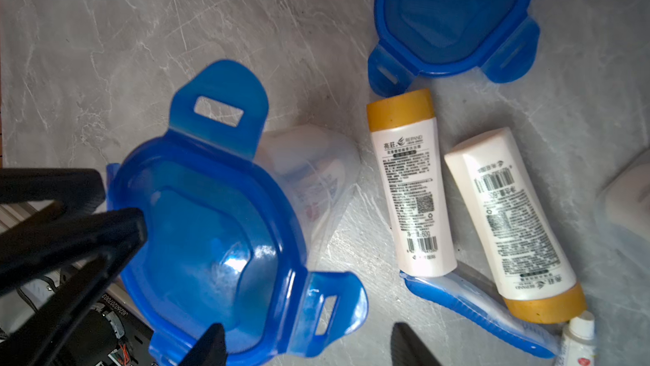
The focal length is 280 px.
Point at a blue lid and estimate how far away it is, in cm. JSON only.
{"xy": [454, 23], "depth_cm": 17.0}
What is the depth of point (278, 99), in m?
0.233
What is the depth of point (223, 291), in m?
0.098
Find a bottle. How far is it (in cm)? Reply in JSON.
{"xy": [538, 284], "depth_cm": 17.4}
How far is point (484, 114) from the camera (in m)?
0.185
